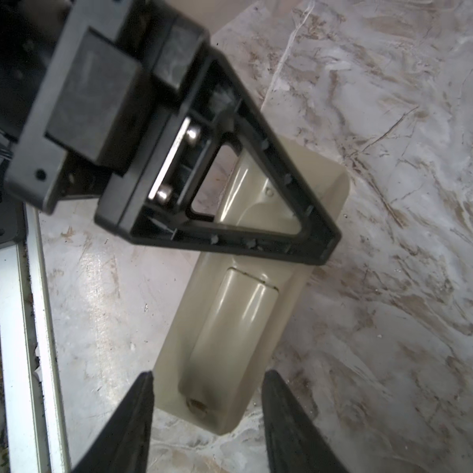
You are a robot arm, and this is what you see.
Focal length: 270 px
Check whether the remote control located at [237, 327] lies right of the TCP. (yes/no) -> Yes
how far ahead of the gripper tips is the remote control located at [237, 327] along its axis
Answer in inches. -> 0.8 inches
